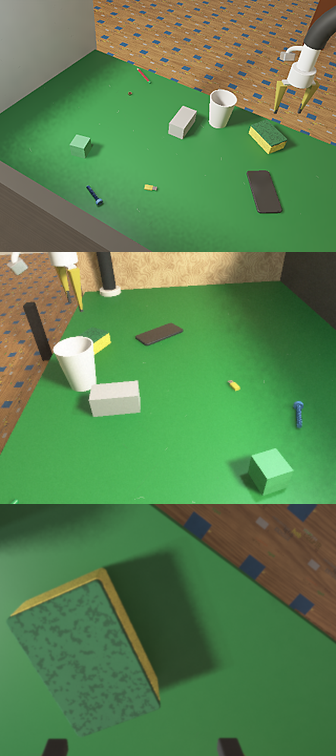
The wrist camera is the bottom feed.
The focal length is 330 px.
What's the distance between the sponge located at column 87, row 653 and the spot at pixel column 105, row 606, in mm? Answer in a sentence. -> The Euclidean distance from the sponge located at column 87, row 653 to the spot at pixel column 105, row 606 measures 36 mm.
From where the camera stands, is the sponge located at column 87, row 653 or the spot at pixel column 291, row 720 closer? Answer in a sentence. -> In the depth comparison of the sponge located at column 87, row 653 and the spot at pixel column 291, row 720, the closer one is the sponge located at column 87, row 653.
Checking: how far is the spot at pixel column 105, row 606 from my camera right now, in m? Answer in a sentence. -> From the lens, the spot at pixel column 105, row 606 is about 0.21 m away.
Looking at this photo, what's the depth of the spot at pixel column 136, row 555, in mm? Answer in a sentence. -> From where the picture was taken, the spot at pixel column 136, row 555 is about 238 mm away.
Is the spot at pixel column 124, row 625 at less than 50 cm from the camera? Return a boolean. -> true
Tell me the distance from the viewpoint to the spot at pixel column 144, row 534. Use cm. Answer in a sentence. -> From the viewpoint of this photo, the spot at pixel column 144, row 534 is 23 cm away.
